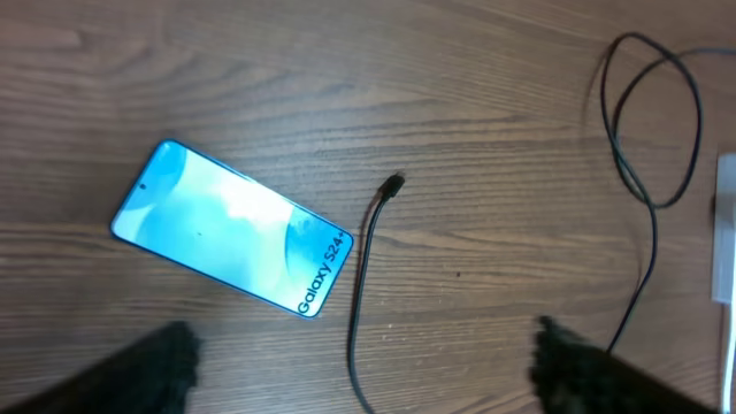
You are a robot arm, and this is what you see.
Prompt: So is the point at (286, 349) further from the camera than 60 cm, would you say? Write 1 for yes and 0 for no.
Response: 0

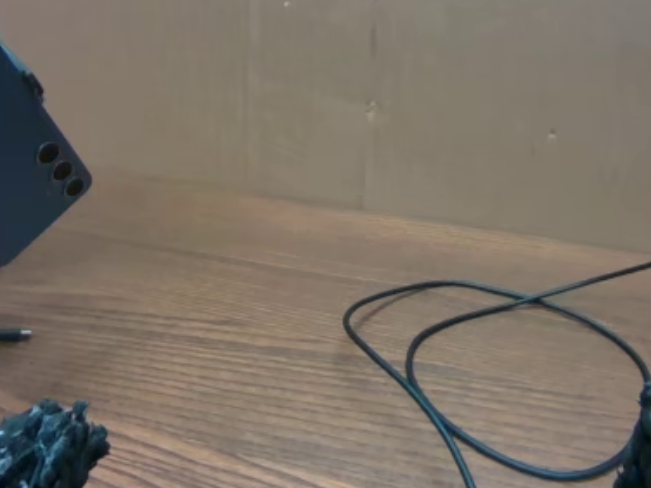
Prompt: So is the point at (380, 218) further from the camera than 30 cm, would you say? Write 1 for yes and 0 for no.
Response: 1

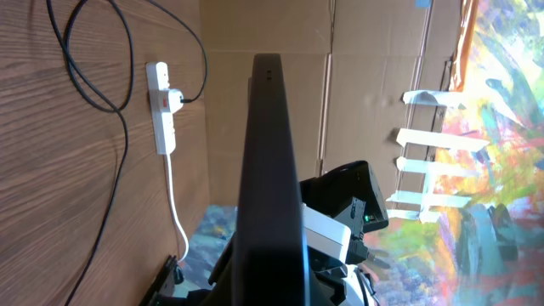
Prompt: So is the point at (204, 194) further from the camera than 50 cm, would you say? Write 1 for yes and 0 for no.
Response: 1

